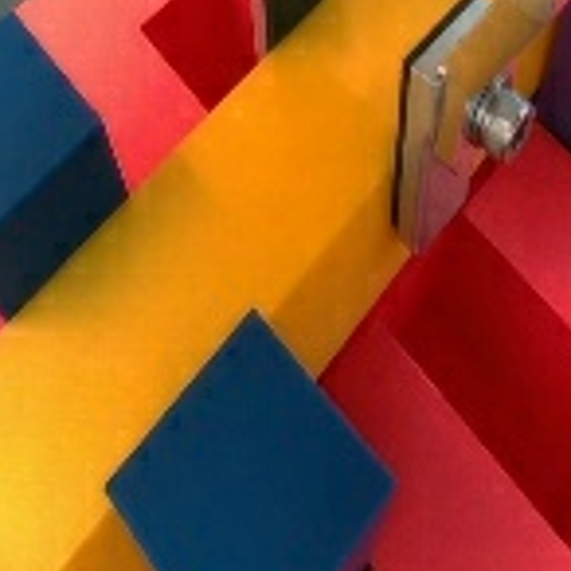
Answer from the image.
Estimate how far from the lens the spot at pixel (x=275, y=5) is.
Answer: 0.134 metres
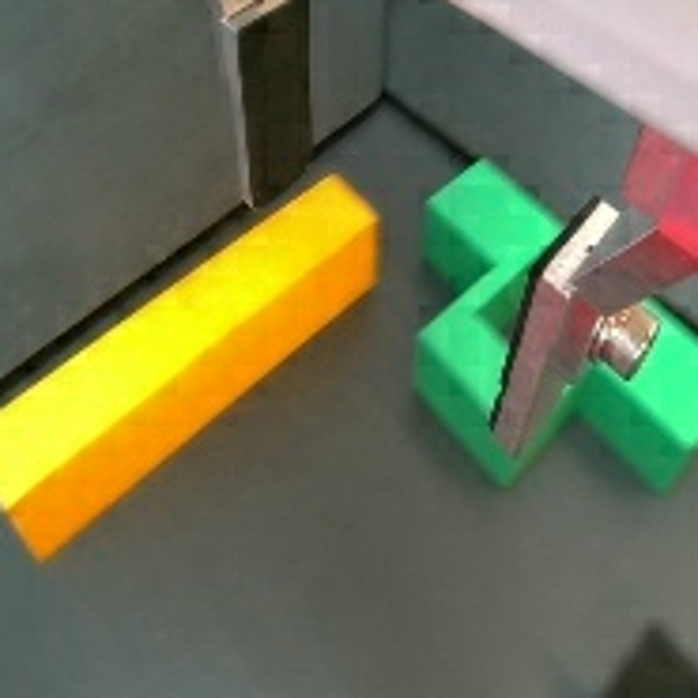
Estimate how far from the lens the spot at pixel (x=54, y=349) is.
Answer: 0.316 metres
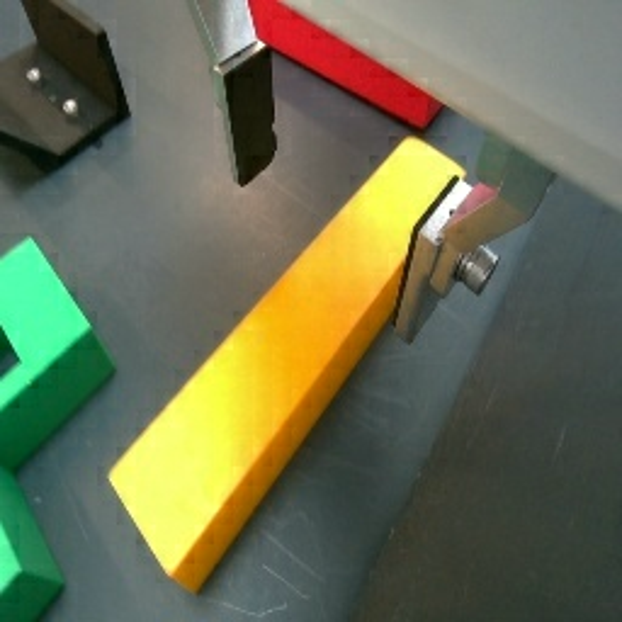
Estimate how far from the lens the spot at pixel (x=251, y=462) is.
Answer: 0.137 metres
